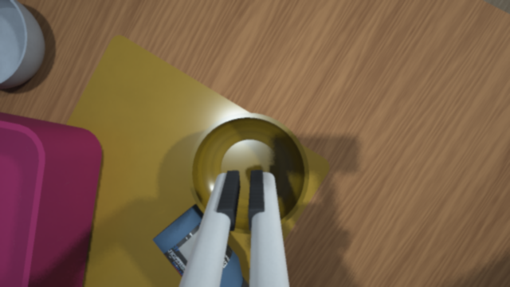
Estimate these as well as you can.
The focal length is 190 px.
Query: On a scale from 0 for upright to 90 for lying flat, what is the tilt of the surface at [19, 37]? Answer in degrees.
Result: 90
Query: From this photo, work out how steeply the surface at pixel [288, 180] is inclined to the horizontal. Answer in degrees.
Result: 37
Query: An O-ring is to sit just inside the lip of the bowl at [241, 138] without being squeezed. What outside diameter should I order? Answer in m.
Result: 0.097
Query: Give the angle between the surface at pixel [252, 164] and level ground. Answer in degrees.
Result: 0
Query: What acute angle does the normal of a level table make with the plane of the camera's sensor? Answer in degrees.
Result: 86
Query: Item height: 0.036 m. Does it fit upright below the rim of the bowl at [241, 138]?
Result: No.
